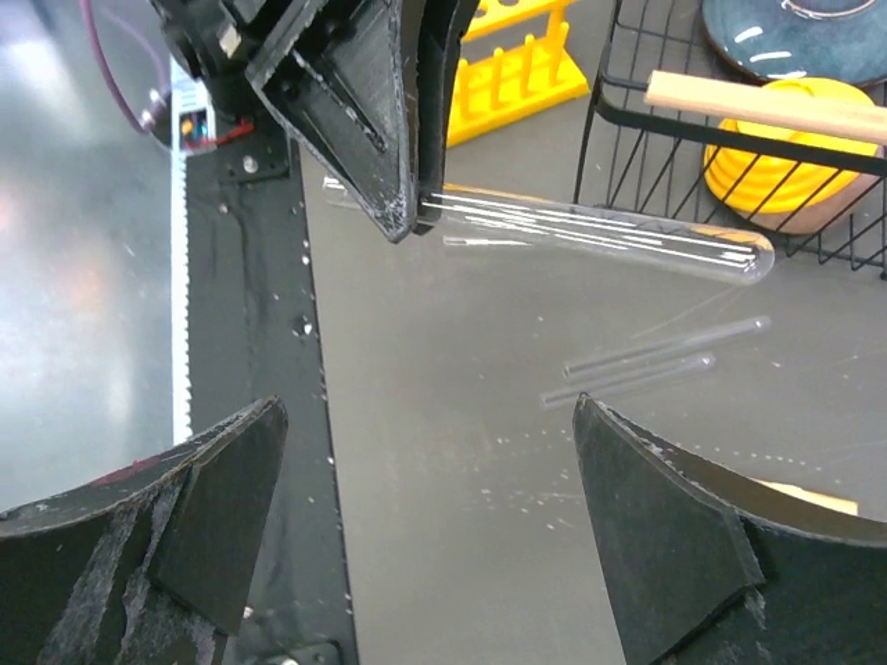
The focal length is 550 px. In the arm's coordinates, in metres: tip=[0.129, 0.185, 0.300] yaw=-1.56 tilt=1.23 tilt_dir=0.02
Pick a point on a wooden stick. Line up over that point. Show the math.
Wooden stick: pixel (783, 110)
Spot straight below the gripper: (441, 495)
Offset right in the picture ≈ 0.192 m
Offset up in the picture ≈ 0.189 m
Picture right, in the arm's axes = (cos(yaw), sin(yaw)) = (cos(-1.56), sin(-1.56)) = (0.011, -1.000)
Picture up, in the arm's axes = (-sin(yaw), cos(yaw)) = (1.000, 0.011)
Move = offset right · picture right + offset up · picture up = 0.192 · (0.011, -1.000) + 0.189 · (1.000, 0.011) = (0.191, -0.190) m
Goal = tip + move = (0.129, 0.185) + (0.191, -0.190) = (0.320, -0.005) m
Distance to move = √(0.191² + (-0.190)²) = 0.269 m
Lined up before moving (within 0.02 m)? 0.269 ≥ 0.02, so no
